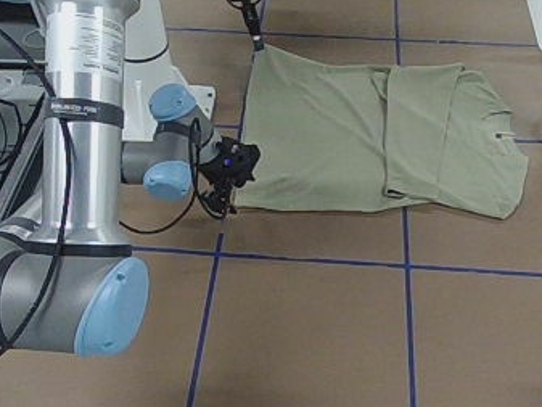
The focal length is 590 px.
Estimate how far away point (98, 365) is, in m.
1.103
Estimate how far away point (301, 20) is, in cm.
175.3
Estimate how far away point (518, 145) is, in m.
1.442
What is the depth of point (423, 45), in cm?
167.7
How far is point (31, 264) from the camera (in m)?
0.657
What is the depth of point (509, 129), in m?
1.471
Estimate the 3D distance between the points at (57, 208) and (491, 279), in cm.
87.6
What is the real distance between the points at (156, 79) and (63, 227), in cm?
77.0
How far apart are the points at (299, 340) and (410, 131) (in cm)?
64.8
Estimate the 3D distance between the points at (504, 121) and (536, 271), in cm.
45.8
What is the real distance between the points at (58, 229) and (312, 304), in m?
0.617
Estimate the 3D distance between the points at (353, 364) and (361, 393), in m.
0.058
